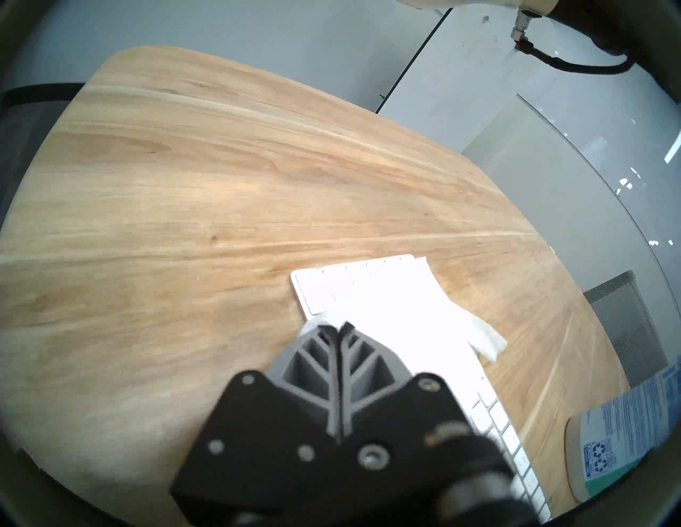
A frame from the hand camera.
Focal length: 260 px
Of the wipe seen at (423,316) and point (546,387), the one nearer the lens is the wipe seen at (423,316).
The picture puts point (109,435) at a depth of 66 mm.
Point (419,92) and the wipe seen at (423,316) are 1963 mm apart.
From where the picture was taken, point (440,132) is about 2081 mm away.
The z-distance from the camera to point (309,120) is 295 mm.
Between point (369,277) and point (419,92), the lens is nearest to point (369,277).
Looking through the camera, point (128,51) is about 201 mm away.
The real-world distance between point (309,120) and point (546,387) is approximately 394 mm.
